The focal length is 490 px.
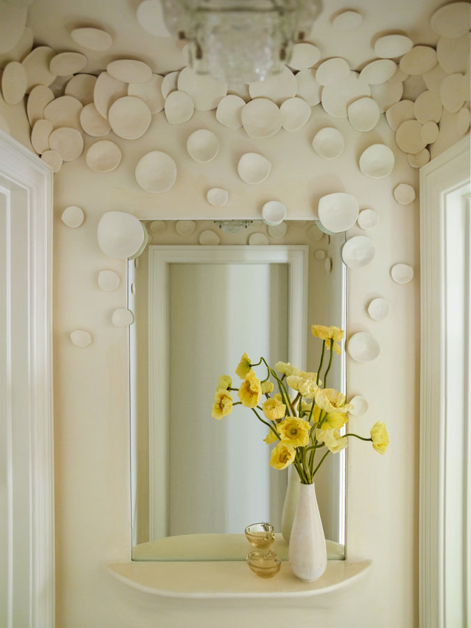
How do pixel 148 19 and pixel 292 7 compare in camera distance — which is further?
pixel 148 19

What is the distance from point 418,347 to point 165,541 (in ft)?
3.19

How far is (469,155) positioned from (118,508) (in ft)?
4.49

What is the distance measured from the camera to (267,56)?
853mm

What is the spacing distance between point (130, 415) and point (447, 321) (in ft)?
3.16

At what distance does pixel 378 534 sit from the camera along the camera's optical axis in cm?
148

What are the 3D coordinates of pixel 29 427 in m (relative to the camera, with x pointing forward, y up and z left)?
(1.35, -0.32, 0.57)

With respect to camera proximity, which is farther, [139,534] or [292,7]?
[139,534]

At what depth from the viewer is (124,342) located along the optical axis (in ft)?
4.79

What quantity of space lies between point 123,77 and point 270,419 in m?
1.04

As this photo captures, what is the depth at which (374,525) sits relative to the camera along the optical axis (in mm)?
1478

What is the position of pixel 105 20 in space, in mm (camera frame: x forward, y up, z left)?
(1197, 723, 320)

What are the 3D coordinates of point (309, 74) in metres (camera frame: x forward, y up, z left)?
(1.39, 0.68, -0.21)

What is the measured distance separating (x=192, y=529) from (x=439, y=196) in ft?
4.01

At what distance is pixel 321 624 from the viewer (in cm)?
145

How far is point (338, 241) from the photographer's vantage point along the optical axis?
4.81ft

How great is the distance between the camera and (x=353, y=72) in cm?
139

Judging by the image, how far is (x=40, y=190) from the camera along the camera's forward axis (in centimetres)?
138

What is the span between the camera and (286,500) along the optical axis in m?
1.49

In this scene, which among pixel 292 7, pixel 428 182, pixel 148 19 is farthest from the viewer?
pixel 428 182

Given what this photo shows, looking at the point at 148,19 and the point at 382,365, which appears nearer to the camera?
the point at 148,19

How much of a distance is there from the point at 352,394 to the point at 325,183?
642 mm

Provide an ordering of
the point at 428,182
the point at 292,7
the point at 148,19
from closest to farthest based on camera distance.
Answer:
the point at 292,7 → the point at 148,19 → the point at 428,182
